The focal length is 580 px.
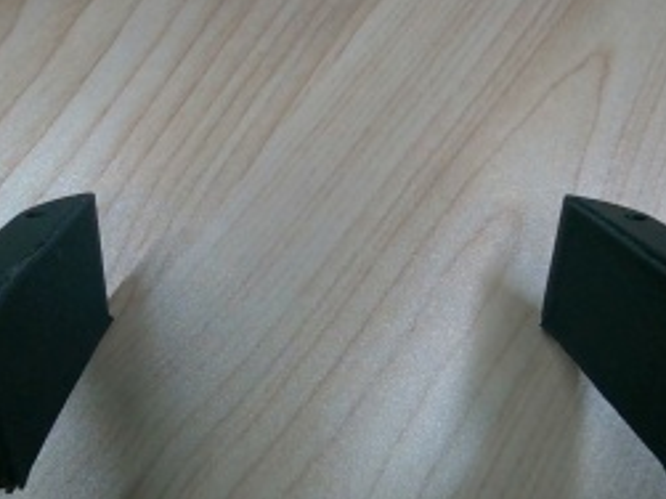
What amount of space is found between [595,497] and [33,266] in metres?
0.09

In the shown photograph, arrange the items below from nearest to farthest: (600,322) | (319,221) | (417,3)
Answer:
(600,322)
(319,221)
(417,3)

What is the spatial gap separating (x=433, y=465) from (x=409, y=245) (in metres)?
0.04

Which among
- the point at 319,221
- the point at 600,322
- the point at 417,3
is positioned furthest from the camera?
the point at 417,3

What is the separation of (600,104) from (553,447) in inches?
2.90

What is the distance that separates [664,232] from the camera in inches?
3.23

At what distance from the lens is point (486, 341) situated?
10.5 cm

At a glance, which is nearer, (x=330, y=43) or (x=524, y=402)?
(x=524, y=402)

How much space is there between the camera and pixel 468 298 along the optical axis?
0.11 meters

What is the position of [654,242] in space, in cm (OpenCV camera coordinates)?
(4.1, -0.1, 7.8)

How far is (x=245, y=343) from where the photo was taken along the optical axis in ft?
0.33

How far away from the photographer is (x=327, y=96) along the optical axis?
124 millimetres

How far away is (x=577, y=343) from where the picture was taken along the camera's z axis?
9.5 cm

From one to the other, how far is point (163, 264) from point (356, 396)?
42mm

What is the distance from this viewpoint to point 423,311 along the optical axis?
0.11 m

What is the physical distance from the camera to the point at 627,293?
0.262 ft

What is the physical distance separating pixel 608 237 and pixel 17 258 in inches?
3.05

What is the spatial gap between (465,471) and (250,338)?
41 mm

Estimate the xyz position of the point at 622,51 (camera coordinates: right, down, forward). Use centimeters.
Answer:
(6.6, -4.5, 13.6)

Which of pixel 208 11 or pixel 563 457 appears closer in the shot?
pixel 563 457

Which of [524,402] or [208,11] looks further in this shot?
[208,11]

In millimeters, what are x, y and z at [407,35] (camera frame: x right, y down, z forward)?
(17, -49, 132)

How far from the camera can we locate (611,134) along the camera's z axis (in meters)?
0.13
